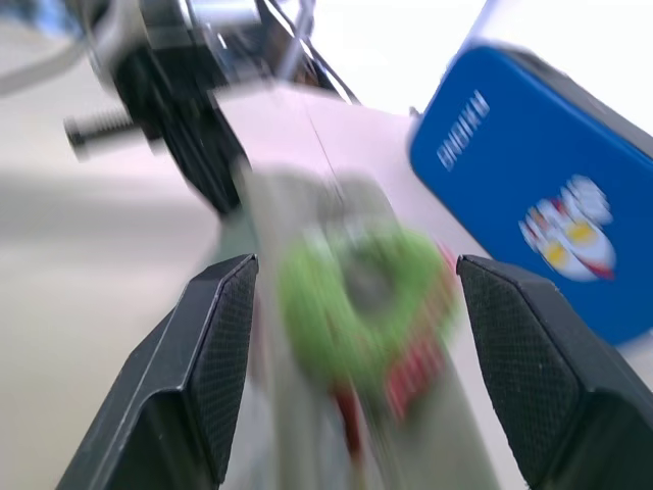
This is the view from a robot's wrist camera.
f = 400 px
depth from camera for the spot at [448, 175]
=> The spot at [448, 175] sits about 54.3 cm away.
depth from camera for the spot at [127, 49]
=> The spot at [127, 49] sits about 19.8 cm away.
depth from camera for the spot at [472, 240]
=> The spot at [472, 240] sits about 52.3 cm away.
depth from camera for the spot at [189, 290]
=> The spot at [189, 290] sits about 7.6 cm away.
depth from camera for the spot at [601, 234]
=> The spot at [601, 234] sits about 41.4 cm away.
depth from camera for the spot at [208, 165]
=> The spot at [208, 165] sits about 21.8 cm away.
